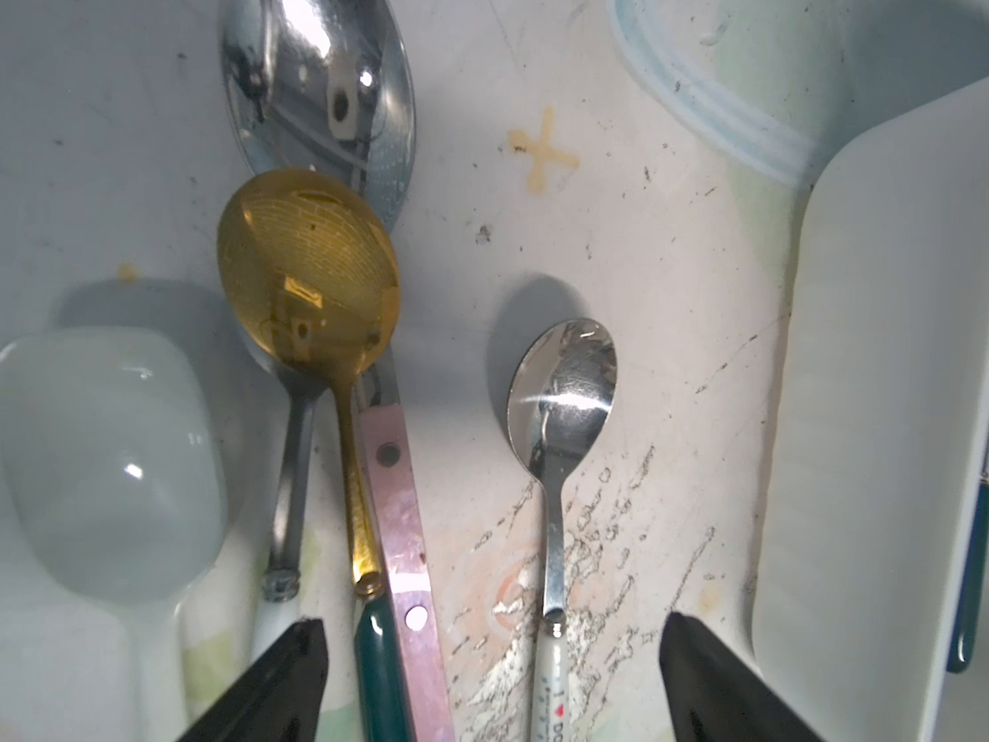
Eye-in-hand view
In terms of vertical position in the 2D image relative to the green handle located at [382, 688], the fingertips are further up.
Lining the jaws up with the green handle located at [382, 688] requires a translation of 0.030 m to the left and 0.037 m down.
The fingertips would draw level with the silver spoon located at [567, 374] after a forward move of 0.044 m.
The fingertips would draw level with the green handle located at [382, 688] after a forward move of 0.008 m.
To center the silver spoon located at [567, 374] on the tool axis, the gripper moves 0.019 m to the right and 0.032 m up.
